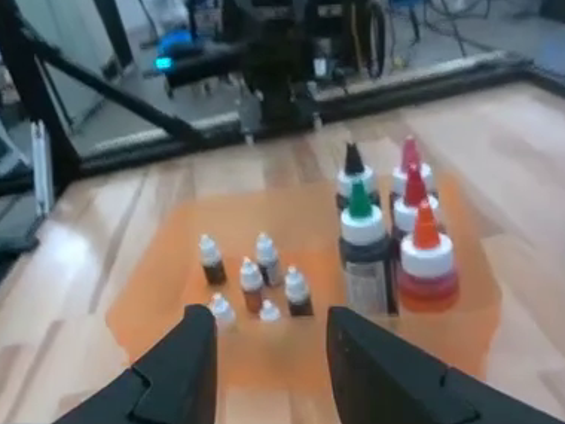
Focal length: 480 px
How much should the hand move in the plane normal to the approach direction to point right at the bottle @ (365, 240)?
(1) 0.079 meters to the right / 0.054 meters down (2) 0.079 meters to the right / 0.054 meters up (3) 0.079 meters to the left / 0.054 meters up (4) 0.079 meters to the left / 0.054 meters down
1
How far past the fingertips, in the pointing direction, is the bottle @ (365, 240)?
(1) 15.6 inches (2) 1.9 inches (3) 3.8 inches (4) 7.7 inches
4
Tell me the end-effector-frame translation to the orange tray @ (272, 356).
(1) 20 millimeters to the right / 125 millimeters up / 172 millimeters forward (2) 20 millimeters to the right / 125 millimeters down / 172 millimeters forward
2
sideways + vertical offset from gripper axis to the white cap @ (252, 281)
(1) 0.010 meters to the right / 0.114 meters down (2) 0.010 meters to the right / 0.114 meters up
1
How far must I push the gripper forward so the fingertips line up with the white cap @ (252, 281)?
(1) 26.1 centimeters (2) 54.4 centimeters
1
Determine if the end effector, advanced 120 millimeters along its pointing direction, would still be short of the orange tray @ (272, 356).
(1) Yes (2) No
1
